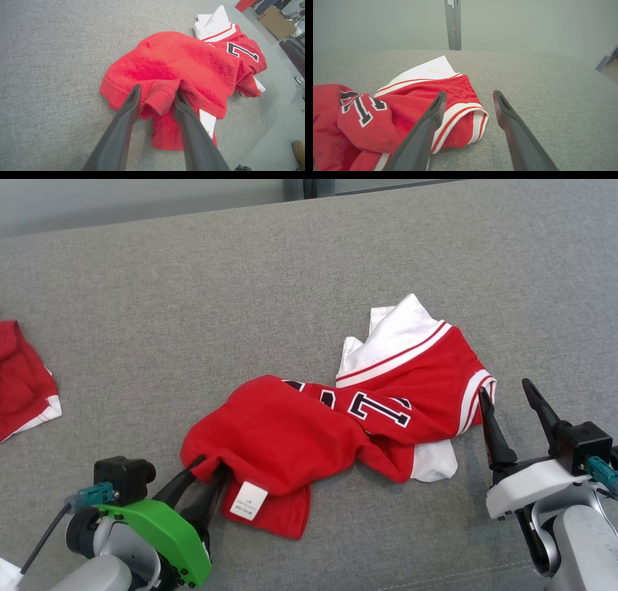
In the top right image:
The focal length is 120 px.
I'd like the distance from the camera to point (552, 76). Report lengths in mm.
265 mm

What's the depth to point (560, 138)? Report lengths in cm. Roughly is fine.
15 cm

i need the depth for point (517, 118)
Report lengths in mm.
75 mm

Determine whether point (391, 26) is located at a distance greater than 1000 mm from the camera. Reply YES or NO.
NO

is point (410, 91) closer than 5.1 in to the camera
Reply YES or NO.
NO

